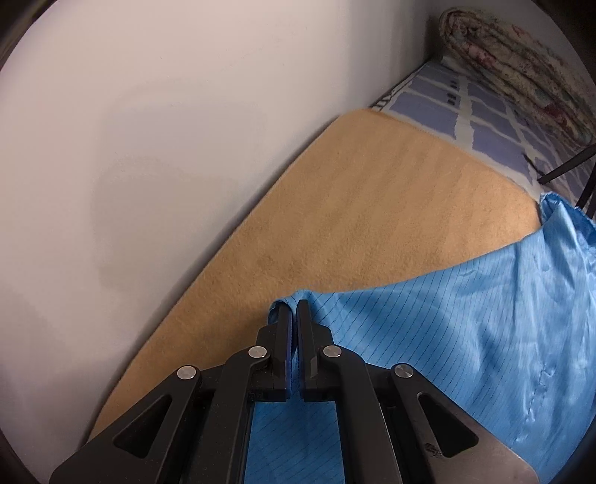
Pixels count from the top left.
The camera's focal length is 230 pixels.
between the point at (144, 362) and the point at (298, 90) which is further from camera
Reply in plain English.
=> The point at (298, 90) lies farther out.
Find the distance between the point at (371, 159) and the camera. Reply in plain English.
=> About 180 millimetres.
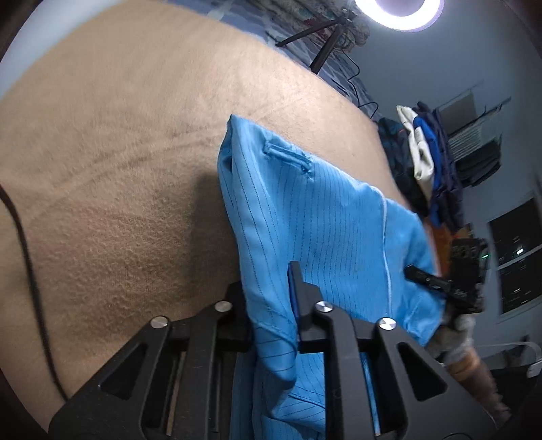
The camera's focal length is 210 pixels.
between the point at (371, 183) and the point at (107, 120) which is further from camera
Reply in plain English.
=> The point at (371, 183) lies farther out.
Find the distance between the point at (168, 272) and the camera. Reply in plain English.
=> About 96 millimetres.
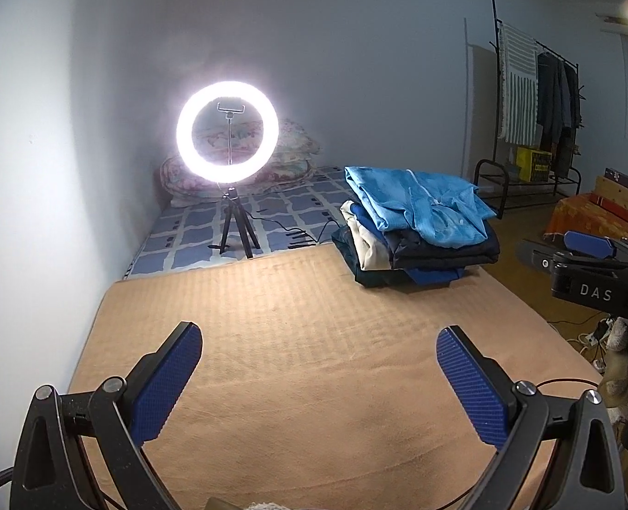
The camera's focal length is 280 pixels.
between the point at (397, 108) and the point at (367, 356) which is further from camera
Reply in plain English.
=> The point at (397, 108) lies farther out.
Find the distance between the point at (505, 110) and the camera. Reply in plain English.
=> About 1427 millimetres.
